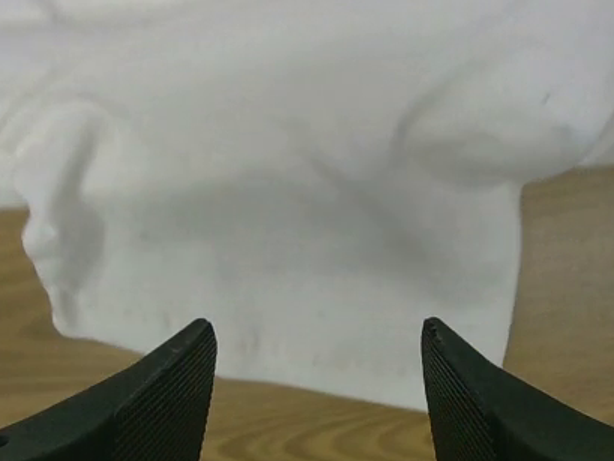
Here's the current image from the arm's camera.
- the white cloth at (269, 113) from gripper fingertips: 4 in
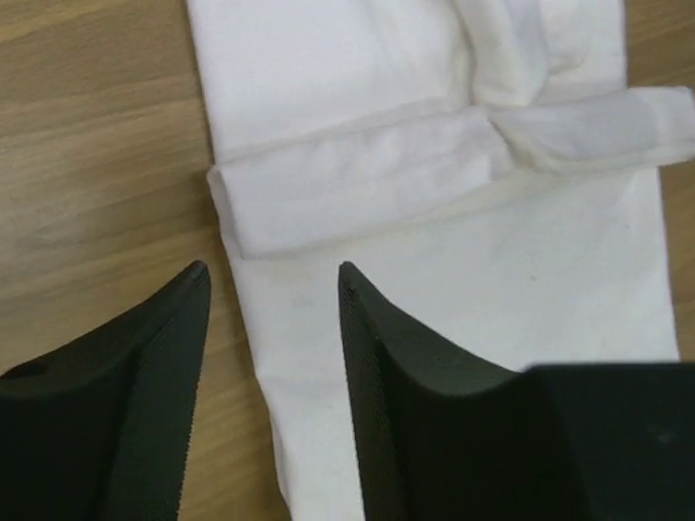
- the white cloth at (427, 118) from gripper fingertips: 5 in
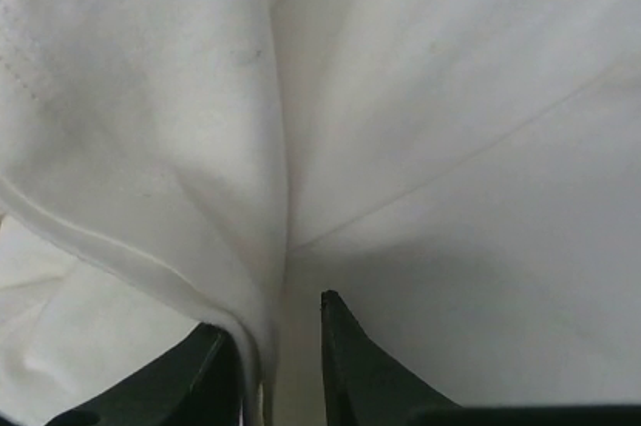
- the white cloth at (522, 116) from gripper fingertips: 3 in
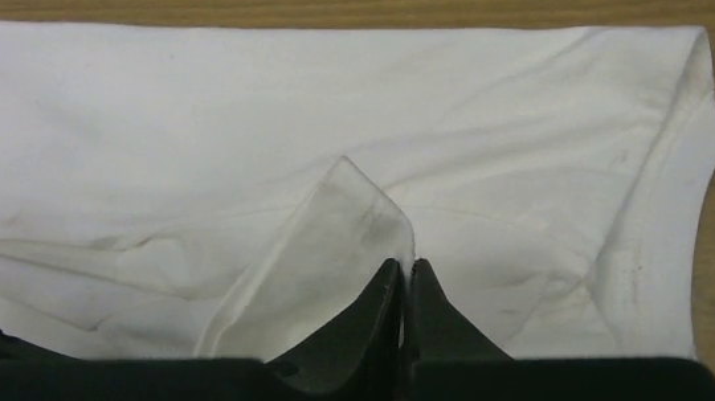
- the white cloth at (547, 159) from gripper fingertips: 5 in
